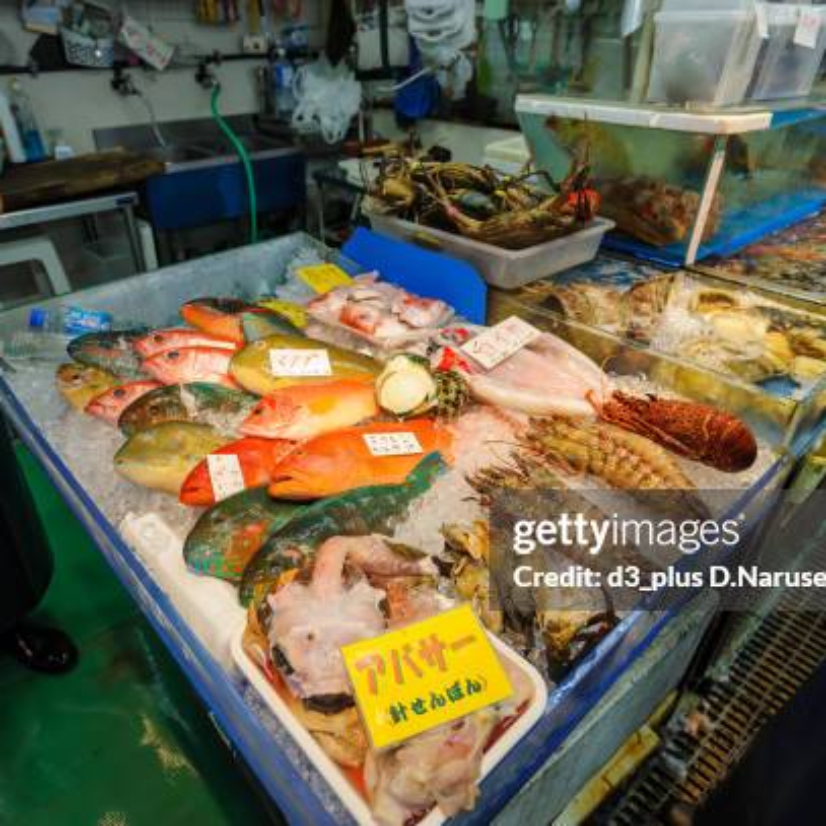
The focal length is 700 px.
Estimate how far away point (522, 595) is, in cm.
83.2
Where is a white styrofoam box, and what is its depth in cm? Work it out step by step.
Pixel: (502, 258)
Endpoints: (374, 228), (593, 256)
Span in the image = sqrt((593 - 374)**2 + (256 - 228)**2) = 221 px
Real span ~ 42.9 cm
Depth = focal length * real span / span in the image = 700 * 42.9 / 221 = 135.9 cm
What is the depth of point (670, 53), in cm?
137.6
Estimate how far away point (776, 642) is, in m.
1.51
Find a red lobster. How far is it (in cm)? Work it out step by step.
Pixel: (684, 429)
Endpoints: (595, 402), (755, 453)
Span in the image = sqrt((755 - 595)**2 + (453 - 402)**2) = 168 px
Real span ~ 25.4 cm
Depth = focal length * real span / span in the image = 700 * 25.4 / 168 = 105.8 cm
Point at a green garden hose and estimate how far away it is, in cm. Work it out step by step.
Pixel: (242, 161)
Endpoints: (214, 84), (256, 240)
Span in the image = sqrt((256 - 214)**2 + (240 - 84)**2) = 162 px
Real span ~ 65.6 cm
Depth = focal length * real span / span in the image = 700 * 65.6 / 162 = 283.5 cm
